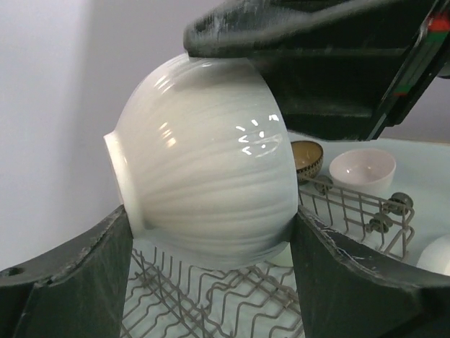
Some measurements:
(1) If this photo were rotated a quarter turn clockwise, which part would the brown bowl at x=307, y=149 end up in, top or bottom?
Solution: Bottom.
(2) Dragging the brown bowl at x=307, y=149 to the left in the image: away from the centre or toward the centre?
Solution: Toward the centre.
